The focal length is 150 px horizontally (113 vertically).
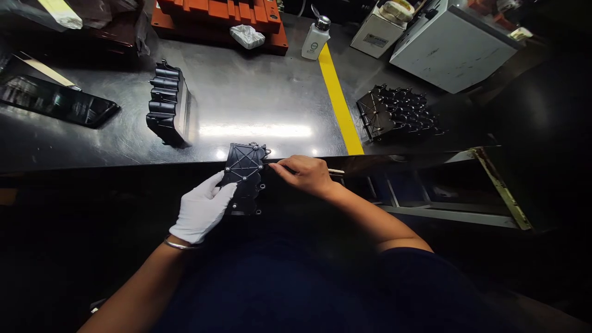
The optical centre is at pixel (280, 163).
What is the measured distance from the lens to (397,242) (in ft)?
0.817

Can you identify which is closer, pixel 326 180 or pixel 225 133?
pixel 326 180

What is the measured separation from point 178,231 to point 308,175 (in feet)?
0.697

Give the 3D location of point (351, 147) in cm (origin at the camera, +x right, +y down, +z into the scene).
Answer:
(19.1, -5.7, 38.9)

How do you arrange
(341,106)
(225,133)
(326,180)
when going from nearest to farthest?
(326,180) → (225,133) → (341,106)

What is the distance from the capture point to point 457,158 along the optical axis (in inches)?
20.60

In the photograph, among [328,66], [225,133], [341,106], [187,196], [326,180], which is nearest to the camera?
[187,196]

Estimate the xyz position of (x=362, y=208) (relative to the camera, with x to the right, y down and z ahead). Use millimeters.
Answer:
(149, 106, 264)

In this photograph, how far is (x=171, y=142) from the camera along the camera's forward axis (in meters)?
0.283

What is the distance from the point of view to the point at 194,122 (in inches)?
13.64

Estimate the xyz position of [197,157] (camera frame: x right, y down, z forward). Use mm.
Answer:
(-167, -17, 294)

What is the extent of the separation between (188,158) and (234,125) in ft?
0.444

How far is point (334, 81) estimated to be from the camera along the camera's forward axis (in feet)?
1.486

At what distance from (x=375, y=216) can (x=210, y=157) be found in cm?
34.9

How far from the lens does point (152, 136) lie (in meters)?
0.285

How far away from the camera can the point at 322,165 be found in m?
0.255

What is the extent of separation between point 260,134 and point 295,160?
14.2cm

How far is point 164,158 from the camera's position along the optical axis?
0.921 ft

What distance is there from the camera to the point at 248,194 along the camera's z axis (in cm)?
25.9

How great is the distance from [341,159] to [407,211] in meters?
0.428

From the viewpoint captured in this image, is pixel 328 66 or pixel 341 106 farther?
pixel 328 66

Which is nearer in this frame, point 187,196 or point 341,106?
point 187,196

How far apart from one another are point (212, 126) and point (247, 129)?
0.076 metres
